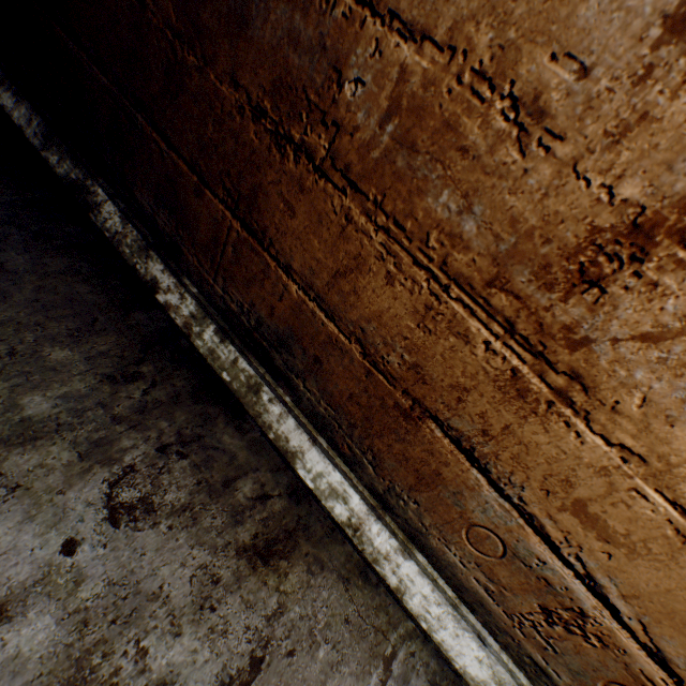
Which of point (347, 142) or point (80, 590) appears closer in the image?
point (347, 142)

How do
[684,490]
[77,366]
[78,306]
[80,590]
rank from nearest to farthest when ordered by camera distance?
[684,490] < [80,590] < [77,366] < [78,306]

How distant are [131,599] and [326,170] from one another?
1258mm

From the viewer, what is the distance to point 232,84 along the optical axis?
3.19 ft

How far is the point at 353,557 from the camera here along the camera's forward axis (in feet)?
4.13

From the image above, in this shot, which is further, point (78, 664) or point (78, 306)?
point (78, 306)

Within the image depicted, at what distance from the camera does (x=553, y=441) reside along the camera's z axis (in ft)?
2.58

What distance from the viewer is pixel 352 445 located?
4.00 ft

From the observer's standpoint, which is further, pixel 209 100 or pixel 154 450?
pixel 154 450

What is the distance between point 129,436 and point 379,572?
1.00 meters

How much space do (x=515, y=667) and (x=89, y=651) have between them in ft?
4.10

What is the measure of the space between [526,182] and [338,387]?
2.53 feet

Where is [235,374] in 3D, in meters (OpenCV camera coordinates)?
(-0.44, 0.13, 1.41)

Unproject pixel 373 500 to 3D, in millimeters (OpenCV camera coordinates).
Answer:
(111, 571, 1248)

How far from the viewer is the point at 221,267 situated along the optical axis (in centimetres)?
131

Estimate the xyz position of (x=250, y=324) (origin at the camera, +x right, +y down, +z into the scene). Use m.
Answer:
(-0.36, -0.07, 1.33)

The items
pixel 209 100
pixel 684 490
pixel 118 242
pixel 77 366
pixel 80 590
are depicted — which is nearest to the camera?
pixel 684 490

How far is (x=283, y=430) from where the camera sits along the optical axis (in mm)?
1349

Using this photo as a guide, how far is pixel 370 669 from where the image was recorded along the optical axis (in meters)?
1.08

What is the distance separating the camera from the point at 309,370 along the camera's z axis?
47.8 inches

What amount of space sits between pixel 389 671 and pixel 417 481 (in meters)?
0.62

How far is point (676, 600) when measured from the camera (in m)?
0.75

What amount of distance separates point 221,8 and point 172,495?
142cm
